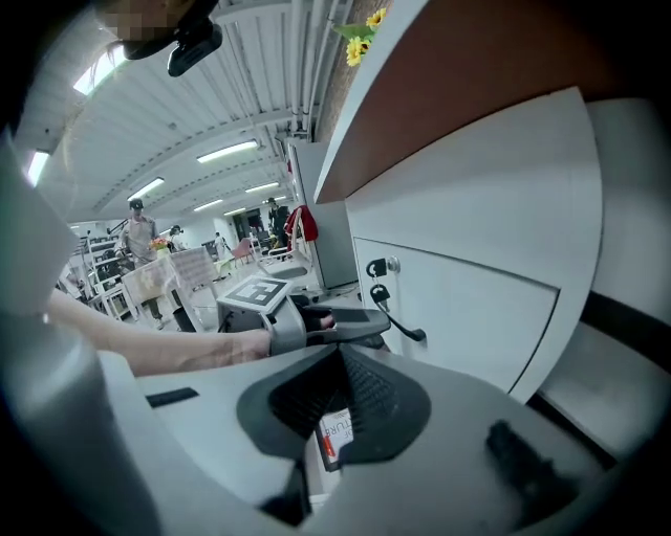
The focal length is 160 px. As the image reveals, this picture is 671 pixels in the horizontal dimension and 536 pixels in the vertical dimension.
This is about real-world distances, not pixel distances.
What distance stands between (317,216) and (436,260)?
1.47 m

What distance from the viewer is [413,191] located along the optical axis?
0.376 ft

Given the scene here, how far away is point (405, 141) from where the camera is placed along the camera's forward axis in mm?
81

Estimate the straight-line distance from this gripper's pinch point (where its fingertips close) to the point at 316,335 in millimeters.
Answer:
36

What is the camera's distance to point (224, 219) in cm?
381.1

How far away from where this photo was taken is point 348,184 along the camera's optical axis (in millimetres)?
185

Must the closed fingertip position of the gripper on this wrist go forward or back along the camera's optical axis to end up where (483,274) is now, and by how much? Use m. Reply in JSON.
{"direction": "back", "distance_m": 0.034}

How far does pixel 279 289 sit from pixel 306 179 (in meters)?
1.50

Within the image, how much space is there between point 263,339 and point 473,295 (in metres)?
0.16

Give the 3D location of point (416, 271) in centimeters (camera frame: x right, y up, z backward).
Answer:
(7.3, -0.3, -14.2)

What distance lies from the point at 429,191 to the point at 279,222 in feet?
9.29

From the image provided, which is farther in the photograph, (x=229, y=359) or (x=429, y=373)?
(x=229, y=359)

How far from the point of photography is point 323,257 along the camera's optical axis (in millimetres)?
1576

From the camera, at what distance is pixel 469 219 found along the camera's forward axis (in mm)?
74

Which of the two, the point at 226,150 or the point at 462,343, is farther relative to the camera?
the point at 226,150

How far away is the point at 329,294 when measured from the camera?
1.56 metres

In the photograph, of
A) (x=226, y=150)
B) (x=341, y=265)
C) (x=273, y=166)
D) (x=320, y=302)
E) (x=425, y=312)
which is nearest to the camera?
(x=425, y=312)

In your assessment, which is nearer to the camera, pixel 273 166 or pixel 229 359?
pixel 229 359

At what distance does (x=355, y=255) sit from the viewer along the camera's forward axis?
1.084 ft

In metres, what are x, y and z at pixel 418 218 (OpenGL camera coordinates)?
(0.065, 0.041, -0.119)

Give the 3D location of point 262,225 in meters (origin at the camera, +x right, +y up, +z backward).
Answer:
(-2.170, 1.212, -4.113)

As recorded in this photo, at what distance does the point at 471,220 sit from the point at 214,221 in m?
5.35

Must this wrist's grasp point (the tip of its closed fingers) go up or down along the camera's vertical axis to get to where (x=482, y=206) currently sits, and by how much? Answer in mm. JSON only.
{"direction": "up", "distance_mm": 86}

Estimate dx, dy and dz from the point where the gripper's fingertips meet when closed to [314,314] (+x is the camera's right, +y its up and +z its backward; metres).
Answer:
(-0.021, 0.002, -0.062)

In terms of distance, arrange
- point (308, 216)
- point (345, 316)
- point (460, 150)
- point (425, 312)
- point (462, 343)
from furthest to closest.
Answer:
point (308, 216)
point (345, 316)
point (425, 312)
point (462, 343)
point (460, 150)

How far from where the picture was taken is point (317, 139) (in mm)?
2612

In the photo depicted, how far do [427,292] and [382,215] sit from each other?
101mm
